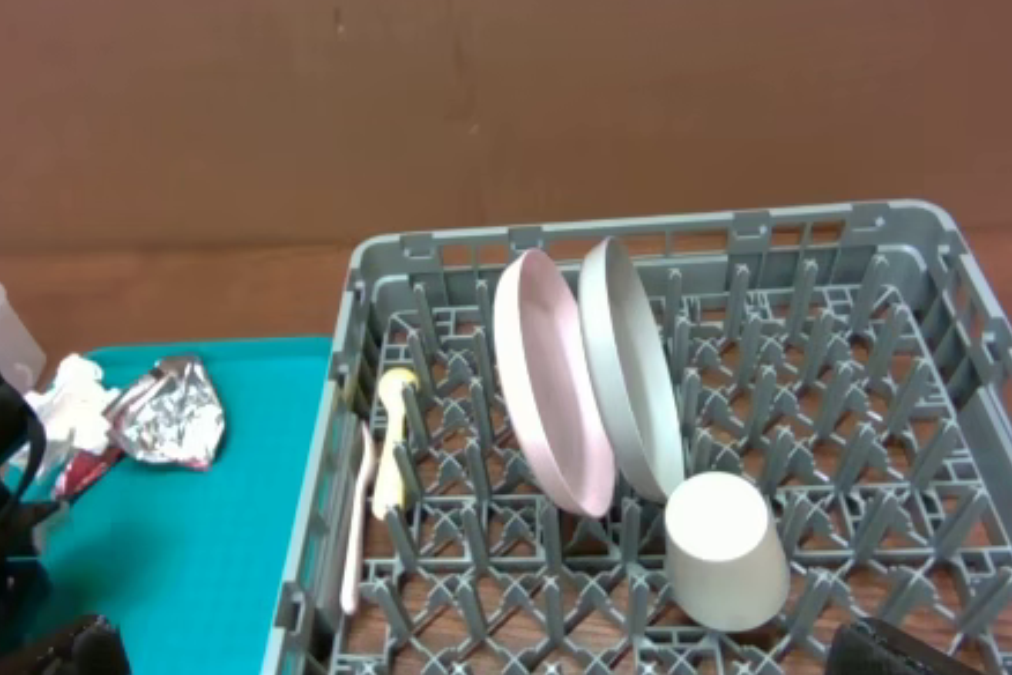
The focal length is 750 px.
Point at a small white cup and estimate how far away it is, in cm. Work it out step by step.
Pixel: (724, 549)
Edges: (666, 571), (778, 534)
Size in pixels = √((778 - 666)² + (571 - 534)²) = 118 px
True size ≈ 6.7 cm
Depth = focal length × true size / size in pixels = 750 × 6.7 / 118 = 42.6 cm
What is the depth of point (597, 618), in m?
0.510
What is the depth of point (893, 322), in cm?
60.3
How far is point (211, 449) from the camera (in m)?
0.645
